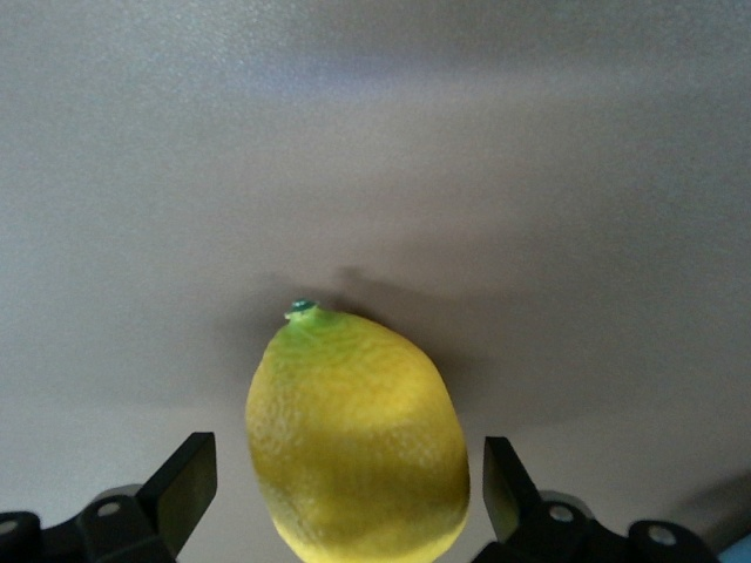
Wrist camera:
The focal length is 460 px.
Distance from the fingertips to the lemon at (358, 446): 6 centimetres.
